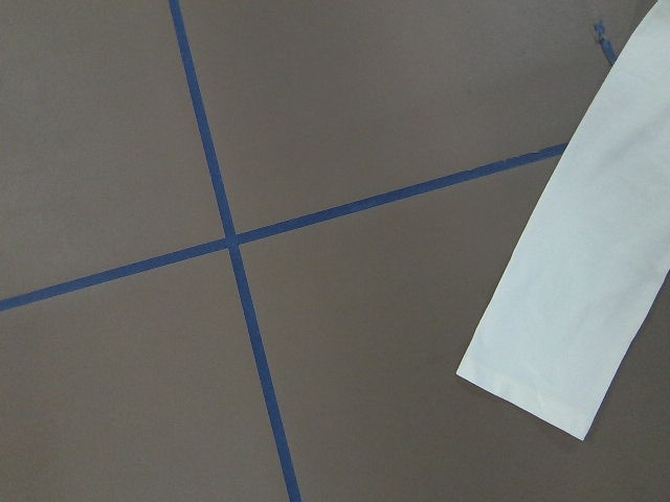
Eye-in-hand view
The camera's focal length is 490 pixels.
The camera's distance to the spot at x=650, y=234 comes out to 17.3 inches.
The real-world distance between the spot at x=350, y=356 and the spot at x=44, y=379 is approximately 11.0 inches.
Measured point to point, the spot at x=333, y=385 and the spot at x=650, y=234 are 12.5 inches apart.
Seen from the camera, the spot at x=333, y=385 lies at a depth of 17.0 inches.
